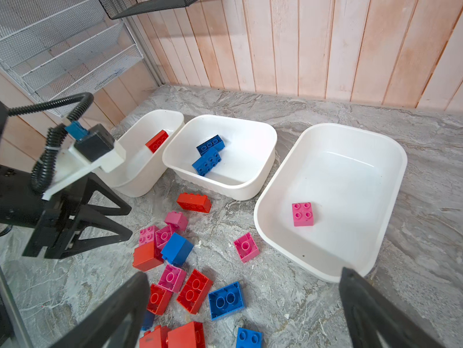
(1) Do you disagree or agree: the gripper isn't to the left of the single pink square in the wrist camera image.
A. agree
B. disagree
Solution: B. disagree
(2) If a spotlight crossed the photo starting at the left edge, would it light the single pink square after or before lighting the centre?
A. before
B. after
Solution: B. after
